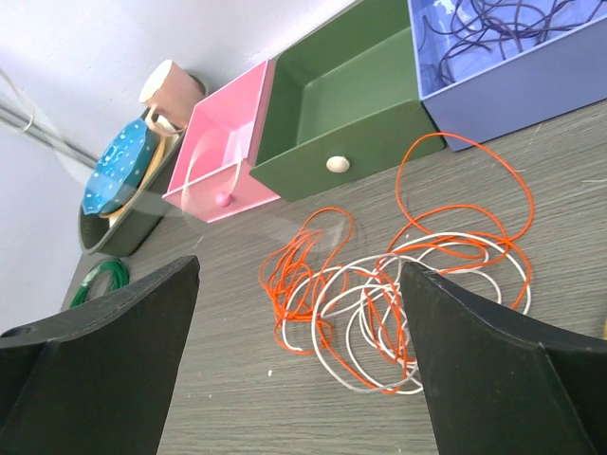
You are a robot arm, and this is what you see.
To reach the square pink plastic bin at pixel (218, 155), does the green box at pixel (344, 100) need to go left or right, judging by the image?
left
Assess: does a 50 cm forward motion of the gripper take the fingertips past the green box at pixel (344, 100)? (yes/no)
yes
